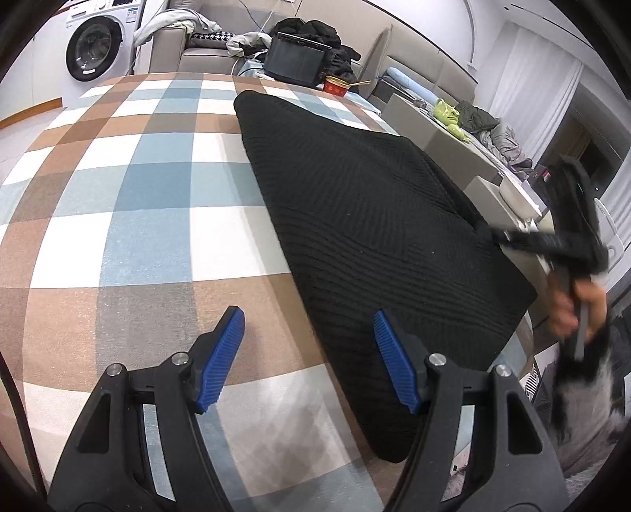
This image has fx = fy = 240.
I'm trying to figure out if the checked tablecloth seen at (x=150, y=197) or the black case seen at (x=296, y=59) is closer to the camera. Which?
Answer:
The checked tablecloth
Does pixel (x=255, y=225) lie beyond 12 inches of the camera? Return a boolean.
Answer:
False
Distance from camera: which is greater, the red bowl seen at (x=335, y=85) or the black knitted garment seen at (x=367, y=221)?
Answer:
The red bowl
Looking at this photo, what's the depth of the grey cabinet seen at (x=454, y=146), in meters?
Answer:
About 0.743 meters
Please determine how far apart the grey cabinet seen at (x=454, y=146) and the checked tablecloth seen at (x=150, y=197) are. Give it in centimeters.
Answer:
About 95.4 centimeters
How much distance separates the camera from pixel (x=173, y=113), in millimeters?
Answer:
About 274 millimeters
